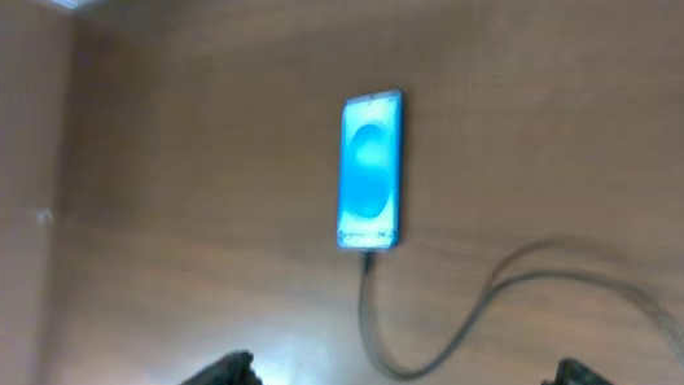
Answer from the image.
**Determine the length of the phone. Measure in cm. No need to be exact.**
16

